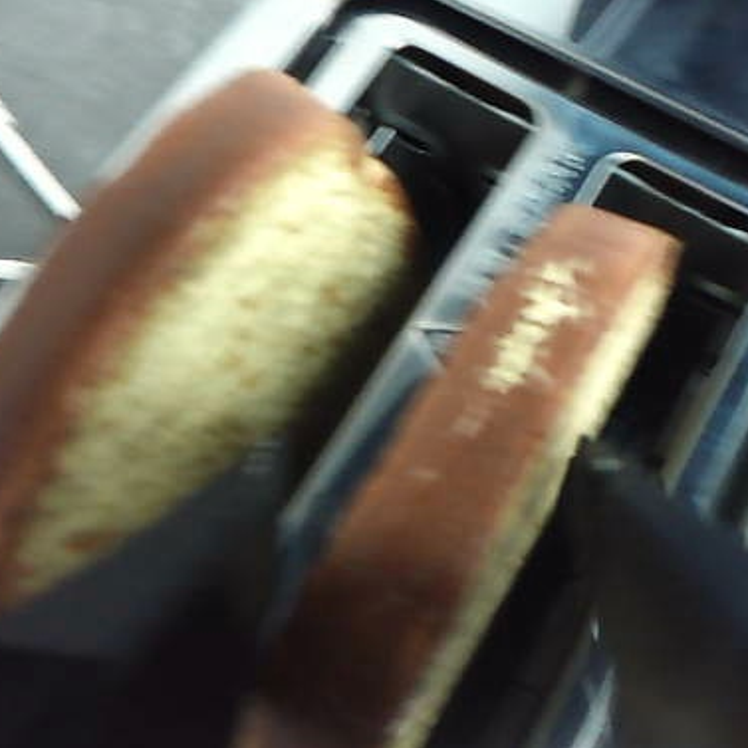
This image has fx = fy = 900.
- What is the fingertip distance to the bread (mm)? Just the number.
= 17
